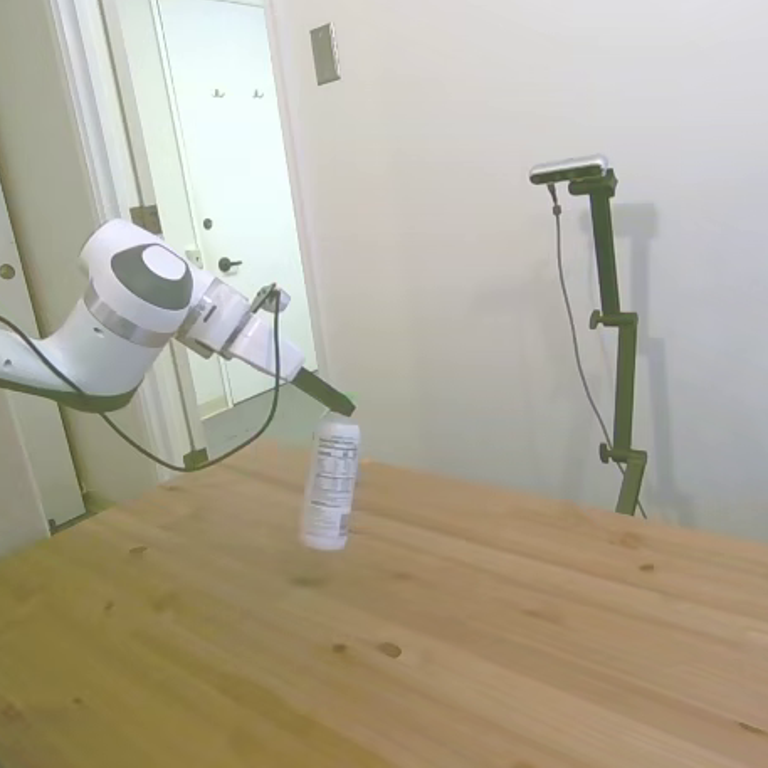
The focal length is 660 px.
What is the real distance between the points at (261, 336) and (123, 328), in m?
0.14
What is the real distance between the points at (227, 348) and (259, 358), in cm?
3.8
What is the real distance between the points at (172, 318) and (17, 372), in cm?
14.6
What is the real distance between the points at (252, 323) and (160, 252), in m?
0.12
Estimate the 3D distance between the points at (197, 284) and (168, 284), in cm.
9.1
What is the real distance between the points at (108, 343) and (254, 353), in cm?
14.4
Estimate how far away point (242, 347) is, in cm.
69.7
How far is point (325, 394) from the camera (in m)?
0.79
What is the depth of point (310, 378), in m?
0.78
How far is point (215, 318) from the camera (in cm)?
71.0
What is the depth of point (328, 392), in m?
0.80
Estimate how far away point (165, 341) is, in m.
0.67
